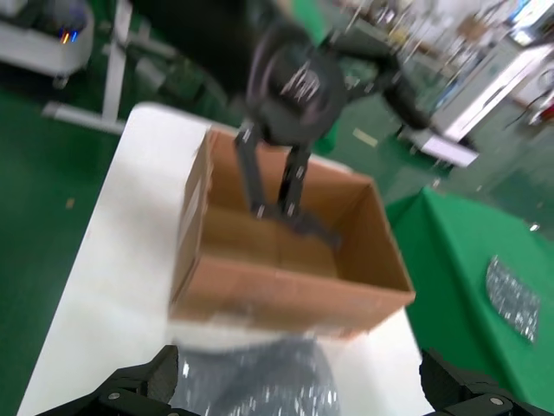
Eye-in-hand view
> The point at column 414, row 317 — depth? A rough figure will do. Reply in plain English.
The camera sees the point at column 414, row 317 at a depth of 1.01 meters.
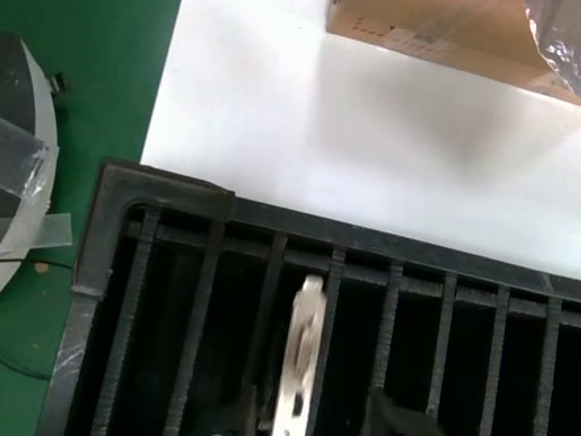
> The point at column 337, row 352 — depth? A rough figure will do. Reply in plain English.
The camera sees the point at column 337, row 352 at a depth of 0.36 meters.
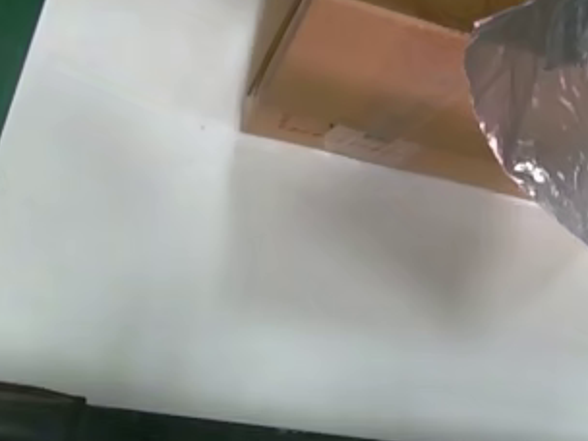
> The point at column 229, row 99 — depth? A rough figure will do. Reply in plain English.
The camera sees the point at column 229, row 99 at a depth of 0.52 meters.
